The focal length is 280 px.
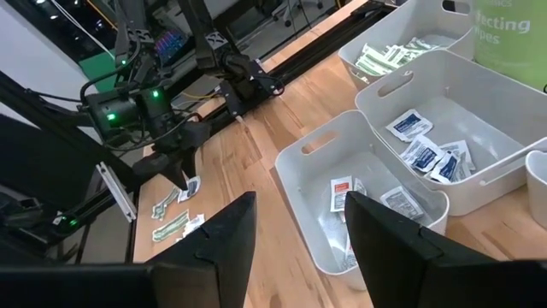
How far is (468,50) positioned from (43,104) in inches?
29.48

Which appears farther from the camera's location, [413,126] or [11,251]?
[11,251]

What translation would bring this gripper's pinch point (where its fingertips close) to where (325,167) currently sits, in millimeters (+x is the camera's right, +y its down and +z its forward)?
(61, 1, 317)

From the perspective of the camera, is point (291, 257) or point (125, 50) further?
point (125, 50)

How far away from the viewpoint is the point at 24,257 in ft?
7.183

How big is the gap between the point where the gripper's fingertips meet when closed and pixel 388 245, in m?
0.041

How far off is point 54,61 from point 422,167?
3.655 meters

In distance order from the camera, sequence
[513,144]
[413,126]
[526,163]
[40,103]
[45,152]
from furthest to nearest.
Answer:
[45,152] → [40,103] → [413,126] → [513,144] → [526,163]

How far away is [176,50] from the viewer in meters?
0.973

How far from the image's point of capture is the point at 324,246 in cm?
34.9

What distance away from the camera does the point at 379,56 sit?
0.485m

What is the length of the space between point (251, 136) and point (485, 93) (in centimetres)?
41.2

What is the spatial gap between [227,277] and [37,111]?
0.647 metres

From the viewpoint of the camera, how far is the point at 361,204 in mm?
90

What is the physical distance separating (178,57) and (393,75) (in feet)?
2.686

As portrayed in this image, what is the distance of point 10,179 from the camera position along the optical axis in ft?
7.267

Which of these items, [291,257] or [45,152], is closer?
[291,257]

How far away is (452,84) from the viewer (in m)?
0.386

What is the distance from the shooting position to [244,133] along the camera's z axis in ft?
2.048

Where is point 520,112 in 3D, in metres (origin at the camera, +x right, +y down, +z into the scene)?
(0.264, -0.046, 0.298)

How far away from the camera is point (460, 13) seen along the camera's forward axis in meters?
0.443

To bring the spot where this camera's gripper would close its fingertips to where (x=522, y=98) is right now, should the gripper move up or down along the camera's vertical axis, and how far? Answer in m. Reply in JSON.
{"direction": "up", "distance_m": 0.077}

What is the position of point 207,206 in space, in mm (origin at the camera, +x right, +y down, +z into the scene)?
(-135, 99, 523)

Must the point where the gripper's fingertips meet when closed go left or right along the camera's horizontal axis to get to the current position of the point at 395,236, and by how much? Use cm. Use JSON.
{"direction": "right", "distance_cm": 1.9}

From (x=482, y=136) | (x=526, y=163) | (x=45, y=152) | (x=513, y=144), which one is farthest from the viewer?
(x=45, y=152)

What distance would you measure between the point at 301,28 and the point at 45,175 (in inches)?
110.59

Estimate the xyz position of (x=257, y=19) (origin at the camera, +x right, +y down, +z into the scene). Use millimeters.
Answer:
(-267, -1694, 3459)
